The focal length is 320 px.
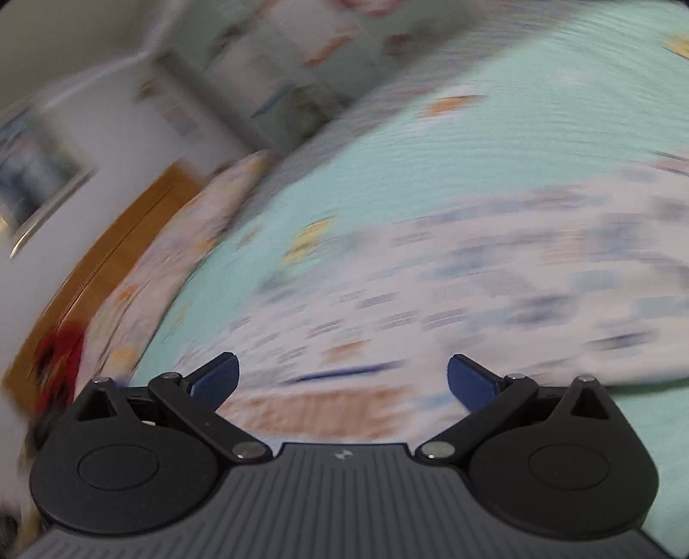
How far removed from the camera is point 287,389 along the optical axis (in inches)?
9.80

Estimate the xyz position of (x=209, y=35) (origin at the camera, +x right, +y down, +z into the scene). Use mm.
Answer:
(-1089, -1954, 1828)

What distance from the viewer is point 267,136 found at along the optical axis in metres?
2.495

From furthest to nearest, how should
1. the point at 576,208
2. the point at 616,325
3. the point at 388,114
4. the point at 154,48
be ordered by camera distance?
the point at 154,48
the point at 388,114
the point at 576,208
the point at 616,325

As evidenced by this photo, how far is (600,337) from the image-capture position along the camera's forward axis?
0.108 metres

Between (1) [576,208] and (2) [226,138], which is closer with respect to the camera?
(1) [576,208]

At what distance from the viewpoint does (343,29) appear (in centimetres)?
170.7

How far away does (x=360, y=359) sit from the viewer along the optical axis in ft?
0.698

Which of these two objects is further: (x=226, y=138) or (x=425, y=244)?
(x=226, y=138)

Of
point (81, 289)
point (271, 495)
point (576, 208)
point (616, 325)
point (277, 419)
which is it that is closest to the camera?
point (271, 495)

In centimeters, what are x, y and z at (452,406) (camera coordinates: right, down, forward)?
(5.1, 6.1, 14.0)

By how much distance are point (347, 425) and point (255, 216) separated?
989mm

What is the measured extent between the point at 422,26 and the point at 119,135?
2.196 meters

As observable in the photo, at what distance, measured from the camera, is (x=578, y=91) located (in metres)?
0.226

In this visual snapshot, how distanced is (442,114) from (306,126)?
2.183 meters

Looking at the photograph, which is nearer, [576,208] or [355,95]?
[576,208]

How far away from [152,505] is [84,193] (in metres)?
2.189

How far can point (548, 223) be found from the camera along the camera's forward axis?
0.163 metres

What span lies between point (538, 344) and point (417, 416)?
70mm

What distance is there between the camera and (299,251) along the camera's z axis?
0.474 meters

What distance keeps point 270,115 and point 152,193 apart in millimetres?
1202

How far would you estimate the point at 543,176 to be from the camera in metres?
0.199

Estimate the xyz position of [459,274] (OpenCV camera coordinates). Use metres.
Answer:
(0.072, -0.004, 0.194)
